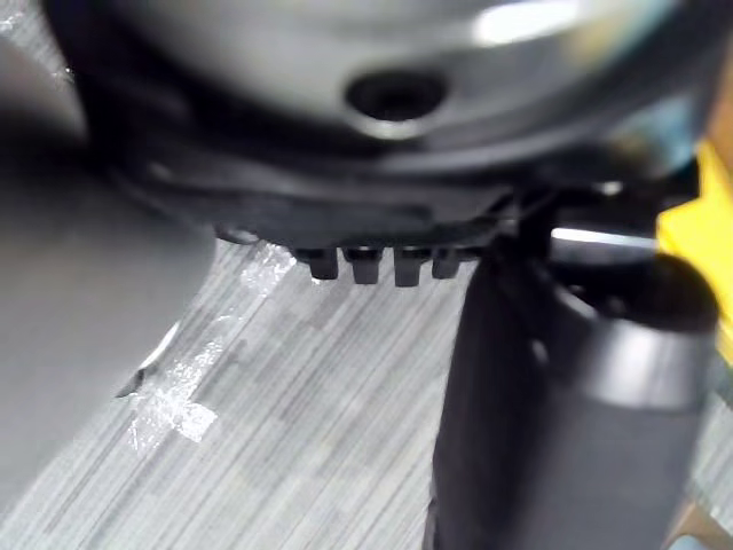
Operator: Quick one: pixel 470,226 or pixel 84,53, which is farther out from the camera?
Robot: pixel 470,226
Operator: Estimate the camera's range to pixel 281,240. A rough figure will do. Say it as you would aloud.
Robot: seven centimetres
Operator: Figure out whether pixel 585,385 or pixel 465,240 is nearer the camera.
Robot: pixel 585,385
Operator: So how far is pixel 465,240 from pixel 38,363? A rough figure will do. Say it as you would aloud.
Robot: nine centimetres
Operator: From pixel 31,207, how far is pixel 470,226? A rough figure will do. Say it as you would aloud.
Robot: seven centimetres
